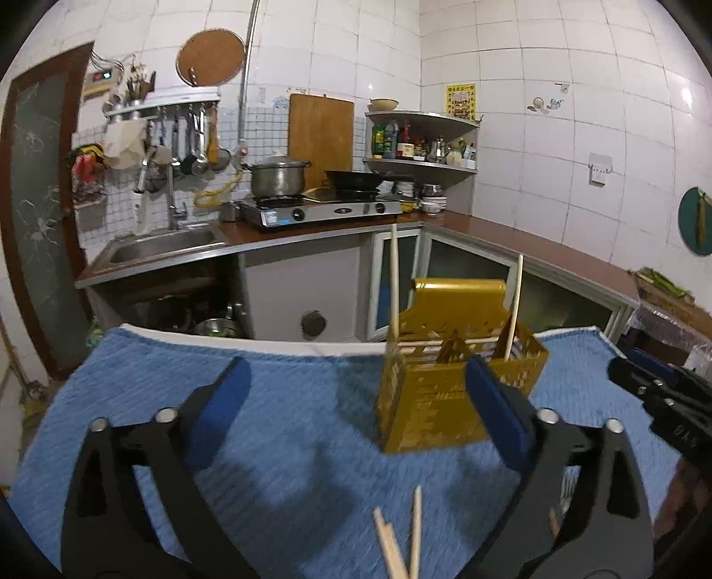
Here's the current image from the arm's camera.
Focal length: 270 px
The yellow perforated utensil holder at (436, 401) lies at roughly 21.5 centimetres from the camera.
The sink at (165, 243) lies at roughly 88.1 centimetres from the camera.
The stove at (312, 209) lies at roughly 106.0 centimetres from the camera.
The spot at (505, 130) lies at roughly 133.5 centimetres from the camera.
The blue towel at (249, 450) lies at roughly 23.5 centimetres from the camera.
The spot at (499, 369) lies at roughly 20.5 centimetres from the camera.
